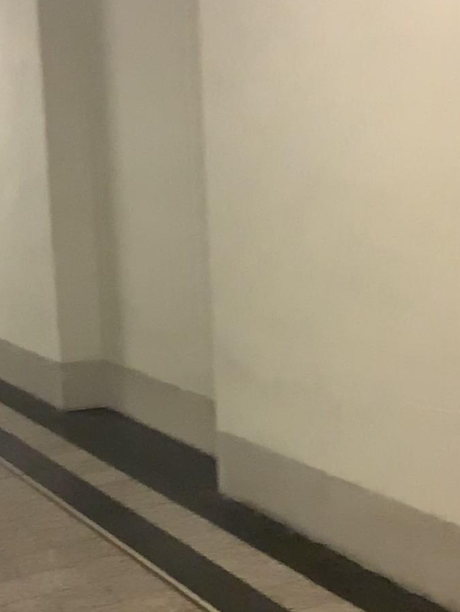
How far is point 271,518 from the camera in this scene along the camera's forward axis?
14.7 ft

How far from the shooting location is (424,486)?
12.0 feet

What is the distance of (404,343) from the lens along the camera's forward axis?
369cm

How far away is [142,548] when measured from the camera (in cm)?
420

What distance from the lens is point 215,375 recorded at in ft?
15.9

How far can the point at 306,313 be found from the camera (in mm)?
4156

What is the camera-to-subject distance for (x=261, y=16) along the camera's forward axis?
418cm

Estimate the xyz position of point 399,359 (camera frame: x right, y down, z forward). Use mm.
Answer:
(572, 181, 3725)

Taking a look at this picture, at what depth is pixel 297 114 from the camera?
4061mm

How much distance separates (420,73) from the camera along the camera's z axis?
3461 mm
